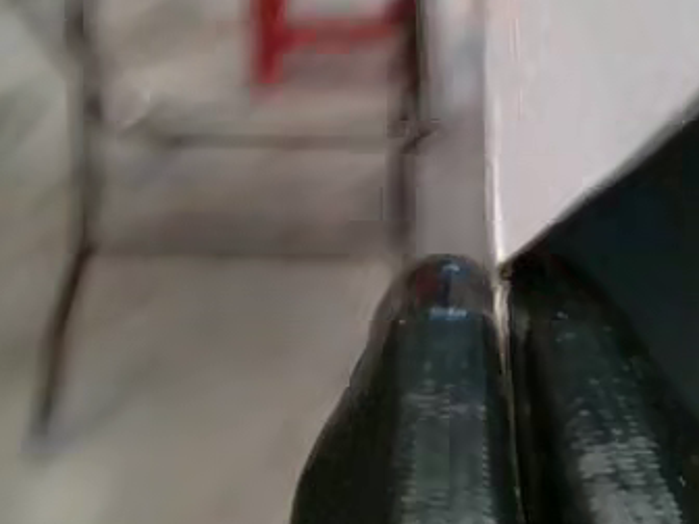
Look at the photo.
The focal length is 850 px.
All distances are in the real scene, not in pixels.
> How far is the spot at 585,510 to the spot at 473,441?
0.9 cm
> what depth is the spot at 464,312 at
7.3 cm
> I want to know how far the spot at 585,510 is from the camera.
5.9 cm
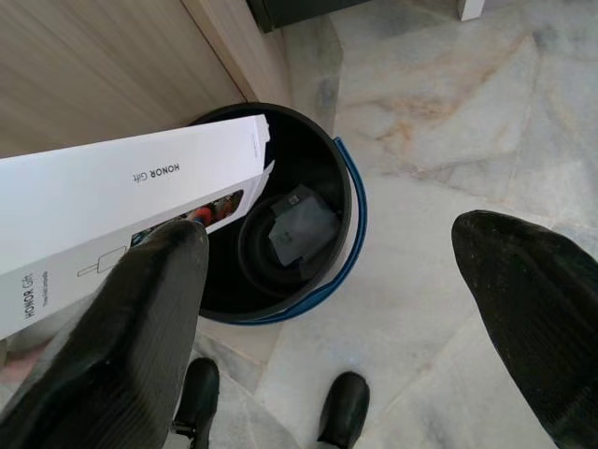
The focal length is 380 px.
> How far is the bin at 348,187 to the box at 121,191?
26.8 cm
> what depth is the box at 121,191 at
26.8 cm
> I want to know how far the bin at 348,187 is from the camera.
45.9 cm
